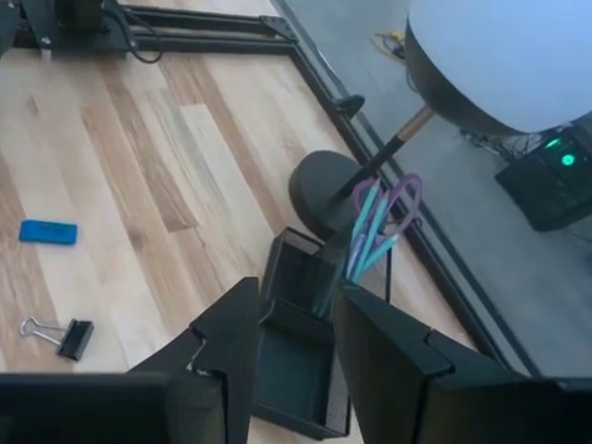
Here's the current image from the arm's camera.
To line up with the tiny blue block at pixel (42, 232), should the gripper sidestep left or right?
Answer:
left
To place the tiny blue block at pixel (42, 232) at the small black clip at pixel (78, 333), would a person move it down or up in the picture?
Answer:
down
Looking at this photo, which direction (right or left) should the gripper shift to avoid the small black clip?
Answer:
right
